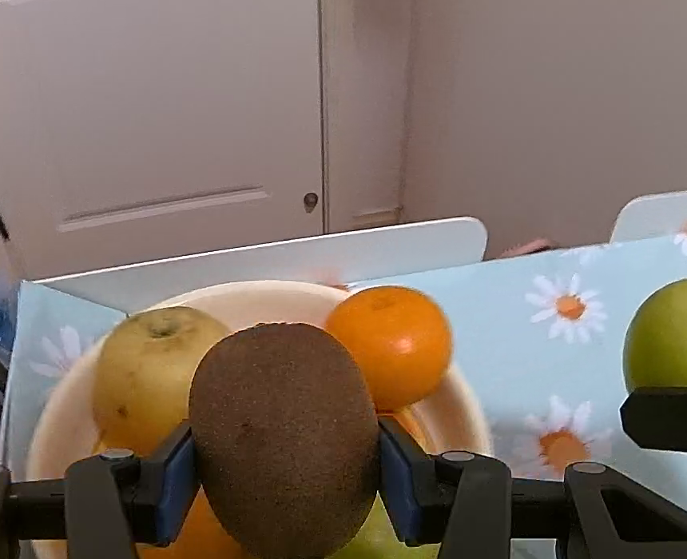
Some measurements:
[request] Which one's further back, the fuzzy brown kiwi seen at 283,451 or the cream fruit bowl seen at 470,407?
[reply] The cream fruit bowl.
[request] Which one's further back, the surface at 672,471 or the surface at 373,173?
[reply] The surface at 373,173.
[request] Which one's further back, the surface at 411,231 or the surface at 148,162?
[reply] The surface at 148,162.
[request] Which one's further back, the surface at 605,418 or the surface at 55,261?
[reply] The surface at 55,261.
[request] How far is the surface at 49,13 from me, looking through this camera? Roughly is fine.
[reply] 37 inches.
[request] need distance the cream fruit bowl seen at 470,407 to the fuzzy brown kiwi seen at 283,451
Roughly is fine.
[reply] 6 inches.
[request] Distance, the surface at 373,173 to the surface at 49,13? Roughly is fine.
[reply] 32 inches.
